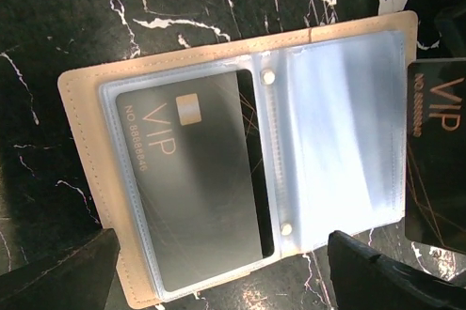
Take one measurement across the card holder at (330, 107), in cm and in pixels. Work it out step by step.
True size ~ 9.9 cm
Edges: (235, 42), (275, 259)
Apparent size = sqrt((275 - 235)**2 + (259 - 42)**2) = 221 px
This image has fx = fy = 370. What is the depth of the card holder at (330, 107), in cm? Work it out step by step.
Depth = focal length * true size / apparent size = 370 * 9.9 / 221 = 16.6 cm
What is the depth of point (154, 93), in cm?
13.9
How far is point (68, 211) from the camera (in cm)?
14.5
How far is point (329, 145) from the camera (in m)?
0.17
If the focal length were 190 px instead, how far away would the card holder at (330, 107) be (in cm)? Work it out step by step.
Depth = focal length * true size / apparent size = 190 * 9.9 / 221 = 8.5 cm
